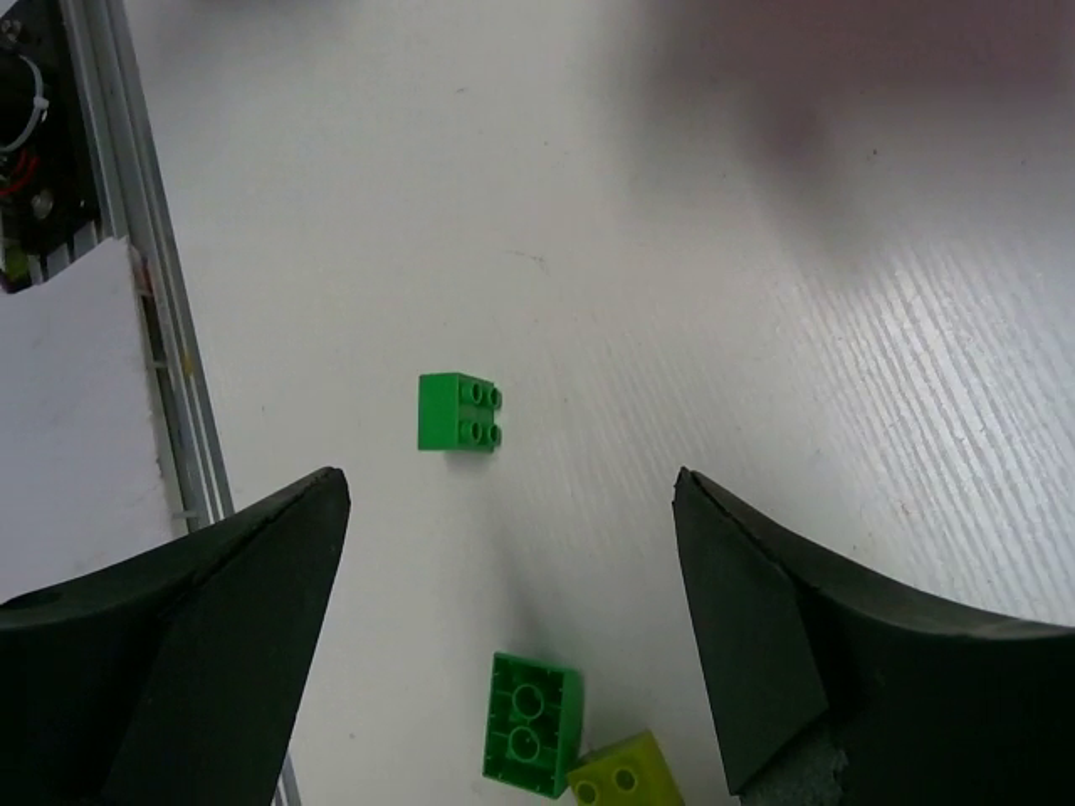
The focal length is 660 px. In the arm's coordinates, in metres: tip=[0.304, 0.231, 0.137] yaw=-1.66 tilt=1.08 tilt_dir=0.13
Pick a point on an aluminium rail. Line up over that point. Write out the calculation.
Aluminium rail: at (183, 343)
Spot straight below the gripper: (642, 497)
Offset right in the picture ≈ -0.273 m
Offset up in the picture ≈ 0.091 m
Picture right, in the arm's axes = (cos(yaw), sin(yaw)) = (cos(-1.66), sin(-1.66)) = (-0.089, -0.996)
Picture up, in the arm's axes = (-sin(yaw), cos(yaw)) = (0.996, -0.089)
Move = offset right * picture right + offset up * picture up = -0.273 * (-0.089, -0.996) + 0.091 * (0.996, -0.089) = (0.115, 0.264) m
Target = tip + move = (0.304, 0.231) + (0.115, 0.264) = (0.419, 0.495) m
Length of the move = sqrt(0.115^2 + 0.264^2) = 0.288 m
Lined up before moving (within 0.02 m)? 0.288 >= 0.02, so no
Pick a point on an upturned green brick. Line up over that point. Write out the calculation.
Upturned green brick: at (534, 724)
Spot straight below the gripper: (642, 497)
Offset right in the picture ≈ -0.040 m
Offset up in the picture ≈ -0.086 m
Picture right, in the arm's axes = (cos(yaw), sin(yaw)) = (cos(-1.66), sin(-1.66)) = (-0.089, -0.996)
Picture up, in the arm's axes = (-sin(yaw), cos(yaw)) = (0.996, -0.089)
Move = offset right * picture right + offset up * picture up = -0.040 * (-0.089, -0.996) + (-0.086) * (0.996, -0.089) = (-0.082, 0.047) m
Target = tip + move = (0.304, 0.231) + (-0.082, 0.047) = (0.222, 0.278) m
Length of the move = sqrt((-0.082)^2 + 0.047^2) = 0.095 m
Lined up before moving (within 0.02 m)? 0.095 >= 0.02, so no
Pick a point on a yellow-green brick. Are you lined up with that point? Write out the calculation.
Yellow-green brick: at (625, 778)
Spot straight below the gripper: (642, 497)
Offset right in the picture ≈ -0.004 m
Offset up in the picture ≈ -0.101 m
Picture right, in the arm's axes = (cos(yaw), sin(yaw)) = (cos(-1.66), sin(-1.66)) = (-0.089, -0.996)
Picture up, in the arm's axes = (-sin(yaw), cos(yaw)) = (0.996, -0.089)
Move = offset right * picture right + offset up * picture up = -0.004 * (-0.089, -0.996) + (-0.101) * (0.996, -0.089) = (-0.100, 0.013) m
Target = tip + move = (0.304, 0.231) + (-0.100, 0.013) = (0.204, 0.244) m
Length of the move = sqrt((-0.100)^2 + 0.013^2) = 0.101 m
Lined up (within 0.02 m)? 0.101 >= 0.02, so no
